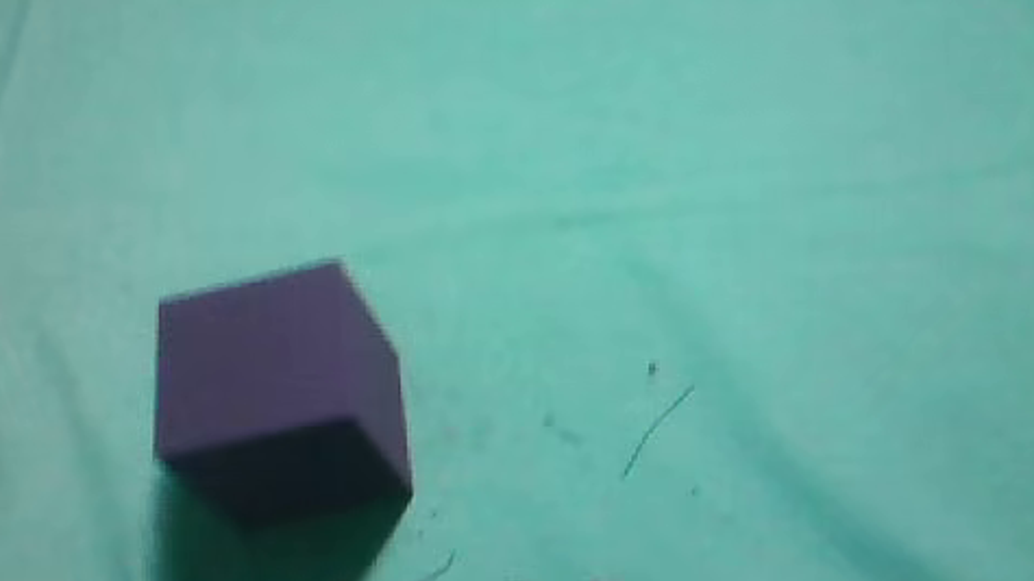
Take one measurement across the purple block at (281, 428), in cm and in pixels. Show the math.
True size ≈ 6.9 cm
Opposite edges: (252, 281), (299, 516)
Size in pixels = √((299 − 252)² + (516 − 281)²) = 240 px
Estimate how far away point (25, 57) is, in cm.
46.9
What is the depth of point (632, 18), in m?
0.414
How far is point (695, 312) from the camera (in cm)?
33.3
